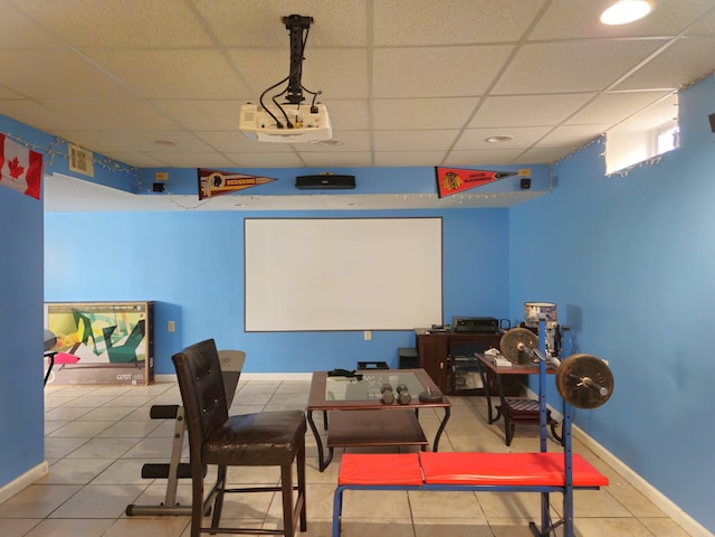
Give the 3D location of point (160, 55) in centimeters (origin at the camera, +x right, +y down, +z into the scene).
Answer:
(-96, -103, 192)

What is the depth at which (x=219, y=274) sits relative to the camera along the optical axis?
5516 millimetres

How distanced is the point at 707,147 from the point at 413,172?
239 centimetres

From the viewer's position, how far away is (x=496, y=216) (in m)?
5.50

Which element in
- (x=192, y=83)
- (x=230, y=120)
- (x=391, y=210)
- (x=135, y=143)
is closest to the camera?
(x=192, y=83)

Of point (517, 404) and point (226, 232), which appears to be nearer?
point (517, 404)

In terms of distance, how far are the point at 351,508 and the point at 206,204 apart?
12.4ft

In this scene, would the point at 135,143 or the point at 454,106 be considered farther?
the point at 135,143

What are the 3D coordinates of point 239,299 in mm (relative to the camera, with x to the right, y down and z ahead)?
(-1639, 427, 5508)

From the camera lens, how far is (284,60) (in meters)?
1.98

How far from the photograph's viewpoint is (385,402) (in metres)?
2.91

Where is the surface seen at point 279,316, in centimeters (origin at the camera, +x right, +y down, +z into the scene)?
(-108, 66, 550)

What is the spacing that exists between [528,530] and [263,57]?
299 cm

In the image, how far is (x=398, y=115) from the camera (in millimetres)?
2686

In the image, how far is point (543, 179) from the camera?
4.07m

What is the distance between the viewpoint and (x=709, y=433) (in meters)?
2.15

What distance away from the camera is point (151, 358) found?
5387mm

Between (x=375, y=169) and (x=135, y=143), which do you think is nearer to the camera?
(x=135, y=143)

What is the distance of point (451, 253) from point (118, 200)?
421 cm

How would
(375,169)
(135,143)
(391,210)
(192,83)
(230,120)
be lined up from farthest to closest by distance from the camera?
(391,210), (375,169), (135,143), (230,120), (192,83)

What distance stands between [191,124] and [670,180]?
10.5 feet

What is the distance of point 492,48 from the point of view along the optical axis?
1878 mm

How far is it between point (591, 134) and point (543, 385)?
205 centimetres
